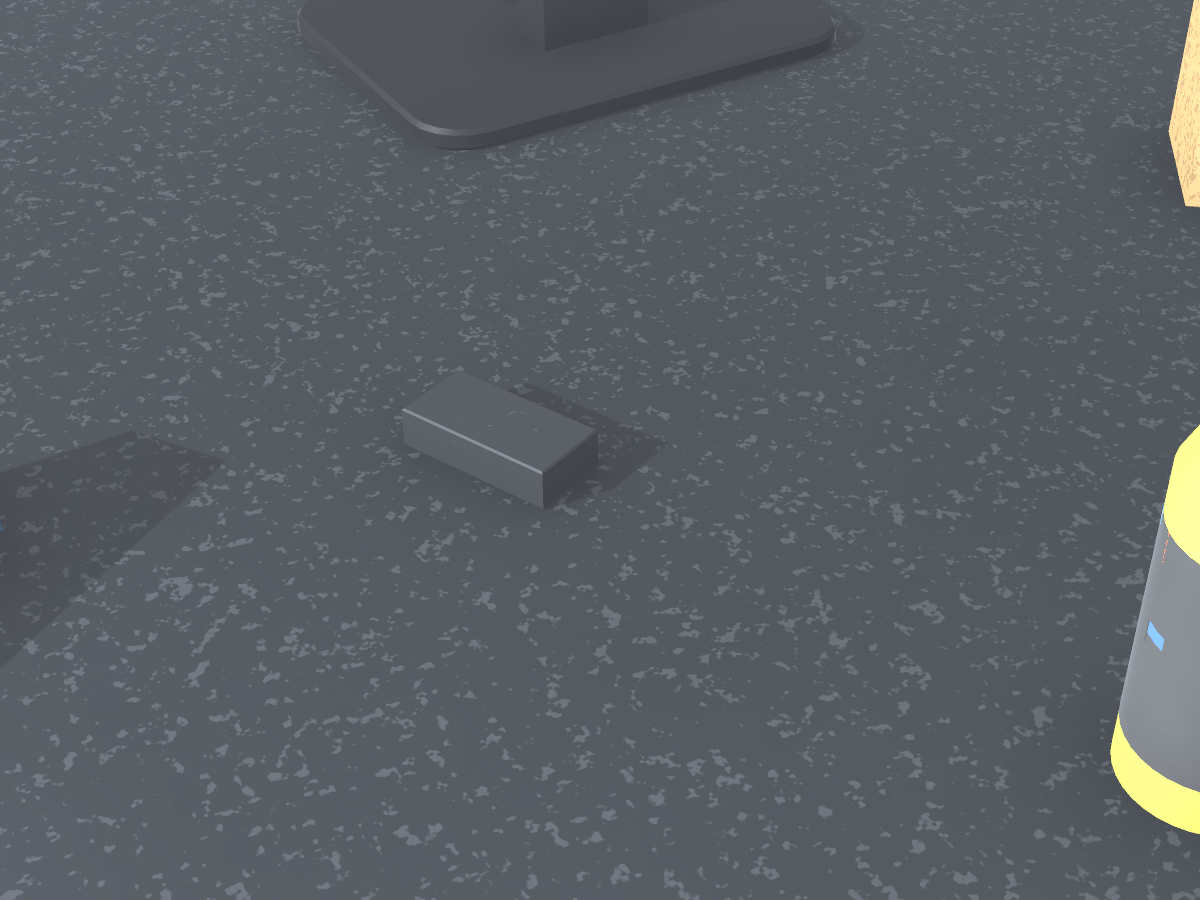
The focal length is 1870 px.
Operator: How far does the camera sit from the surface at (421, 284)? Answer in a sentence.
Robot: The surface at (421, 284) sits 71.3 cm from the camera.
Operator: quick check: the surface at (688, 53) or the surface at (1081, 622) closer to cam? Answer in a sentence.
Robot: From the camera's viewpoint, the closer of the surface at (688, 53) and the surface at (1081, 622) is the surface at (1081, 622).
Operator: Quick one: the surface at (1192, 43) nearer the lens than the surface at (1186, 570)? Return a boolean.
Robot: False
Operator: which is deeper the surface at (1183, 765) or the surface at (699, 20)
Answer in a sentence.
Robot: Of the surface at (1183, 765) and the surface at (699, 20), the one sitting further away is the surface at (699, 20).
